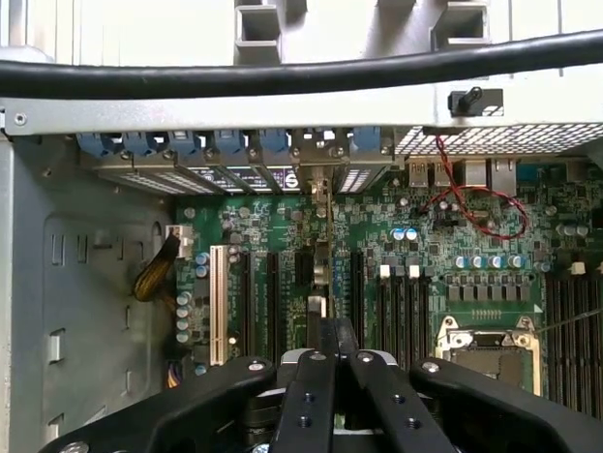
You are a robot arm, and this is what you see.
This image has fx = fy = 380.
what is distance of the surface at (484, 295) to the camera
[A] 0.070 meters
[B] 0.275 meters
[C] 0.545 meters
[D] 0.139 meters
B
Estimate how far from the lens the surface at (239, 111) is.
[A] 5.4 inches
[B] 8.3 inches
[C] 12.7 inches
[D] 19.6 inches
A
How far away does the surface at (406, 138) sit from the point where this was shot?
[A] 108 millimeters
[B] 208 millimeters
B
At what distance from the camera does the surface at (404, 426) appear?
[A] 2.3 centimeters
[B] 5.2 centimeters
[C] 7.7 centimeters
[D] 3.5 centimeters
C
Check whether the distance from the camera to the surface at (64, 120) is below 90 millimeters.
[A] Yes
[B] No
B
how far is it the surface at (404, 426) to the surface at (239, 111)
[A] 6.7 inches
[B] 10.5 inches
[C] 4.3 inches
C
